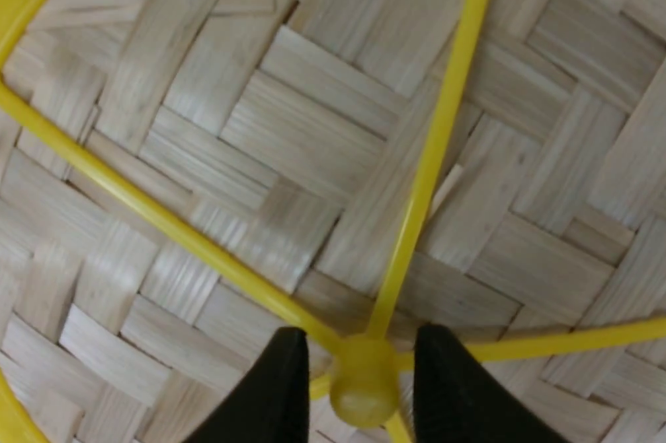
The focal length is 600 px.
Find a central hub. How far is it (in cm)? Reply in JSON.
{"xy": [365, 375], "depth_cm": 12.3}
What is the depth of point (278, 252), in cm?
12.8
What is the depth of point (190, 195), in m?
0.124
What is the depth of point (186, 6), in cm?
11.5
